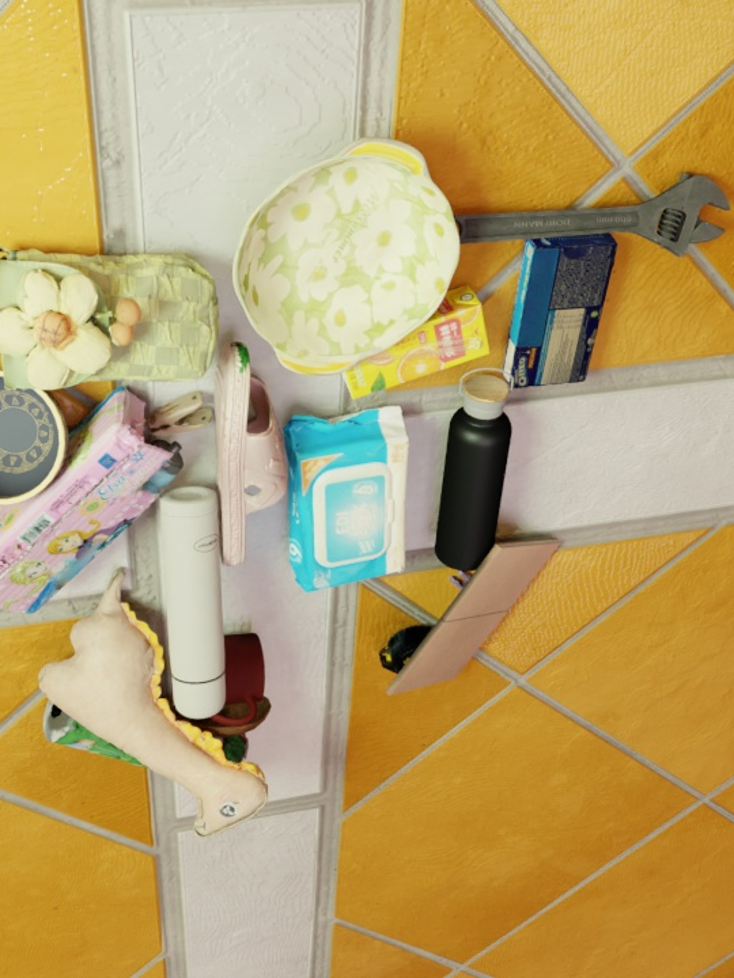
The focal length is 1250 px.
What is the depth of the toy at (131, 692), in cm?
124.9
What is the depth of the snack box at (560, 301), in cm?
115.5
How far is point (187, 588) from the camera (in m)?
1.151
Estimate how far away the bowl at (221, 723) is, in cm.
133.5
